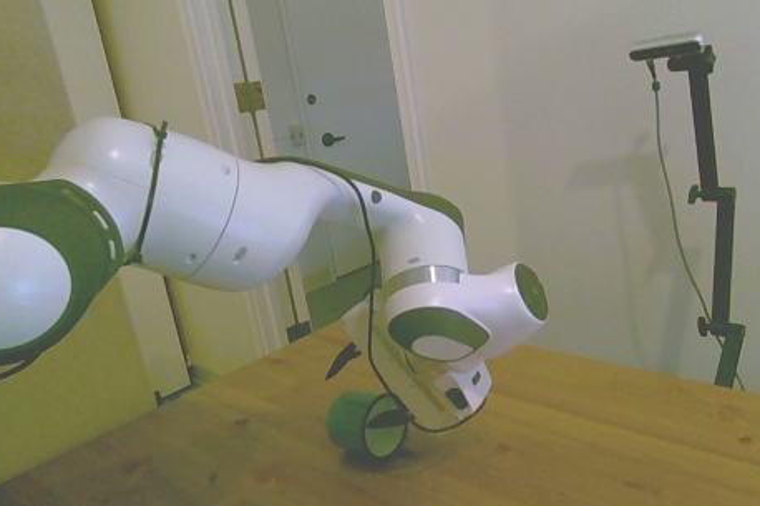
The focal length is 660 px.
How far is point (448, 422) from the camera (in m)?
0.817
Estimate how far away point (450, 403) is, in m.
0.788
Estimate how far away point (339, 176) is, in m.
0.632
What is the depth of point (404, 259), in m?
0.681
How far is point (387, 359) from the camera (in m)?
0.824
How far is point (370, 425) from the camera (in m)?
0.896
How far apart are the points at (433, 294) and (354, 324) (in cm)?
20.7
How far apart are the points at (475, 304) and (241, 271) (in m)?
0.248
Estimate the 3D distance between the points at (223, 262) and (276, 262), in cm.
4.2
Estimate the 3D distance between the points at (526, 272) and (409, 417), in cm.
27.9
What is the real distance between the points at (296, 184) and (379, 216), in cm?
14.6
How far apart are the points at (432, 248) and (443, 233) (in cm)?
2.6
